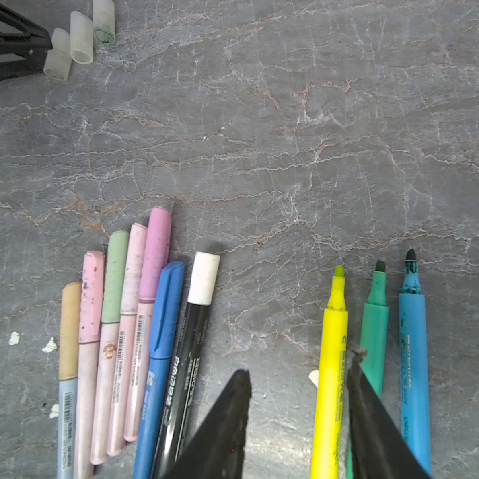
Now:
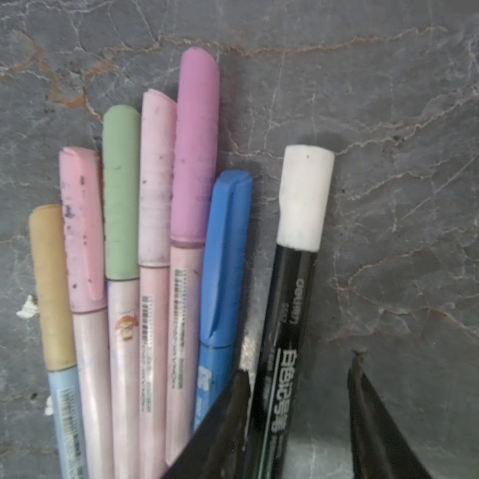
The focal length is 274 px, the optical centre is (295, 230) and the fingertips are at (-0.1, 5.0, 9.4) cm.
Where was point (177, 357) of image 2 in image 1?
[136, 365]
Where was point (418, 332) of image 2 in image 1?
[272, 347]
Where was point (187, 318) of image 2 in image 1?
[143, 342]
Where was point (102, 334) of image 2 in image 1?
[94, 356]
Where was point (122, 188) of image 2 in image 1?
[116, 273]
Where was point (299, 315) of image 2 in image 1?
[203, 338]
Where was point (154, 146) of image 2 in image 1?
[134, 251]
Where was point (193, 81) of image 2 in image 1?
[155, 220]
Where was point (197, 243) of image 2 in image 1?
[152, 300]
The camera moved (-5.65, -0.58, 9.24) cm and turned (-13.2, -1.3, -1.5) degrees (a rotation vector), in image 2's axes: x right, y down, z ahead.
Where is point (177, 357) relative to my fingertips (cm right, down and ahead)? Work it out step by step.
Match in image 1: (136, 365)
Lens distortion: small, but non-square pixels can throw off triangulation
Depth ≈ 9.6 cm
Right of the camera ≈ -4.1 cm
Down from the camera ≈ 4.2 cm
From the fingertips = (right, down, depth) − fingertips = (-4.1, 4.2, 9.6) − (-0.1, 5.0, 9.4) = (-4.0, -0.8, 0.2) cm
Between the fingers? maybe
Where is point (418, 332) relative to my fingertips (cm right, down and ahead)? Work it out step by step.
Match in image 1: (272, 347)
Lens distortion: small
Without the rotation = (272, 347) rotated by (13.2, 1.3, 1.5) degrees = (278, 277)
Disparity in x = 278 − 418 = -140 px
Pixels from centre = 278 − 295 = -17 px
Depth = (focal length × move right − pixels from centre × move ahead) / disparity = (274 × (-5.65) − (-17) × 9.24) / (-140) = (-1548.1 − (-157.08)) / (-140) = -1391.02 / (-140) = 9.9 cm
Right of the camera ≈ 4.5 cm
Down from the camera ≈ 3.5 cm
From the fingertips = (right, down, depth) − fingertips = (4.5, 3.5, 9.9) − (-0.1, 5.0, 9.4) = (4.6, -1.5, 0.5) cm
Between the fingers? maybe
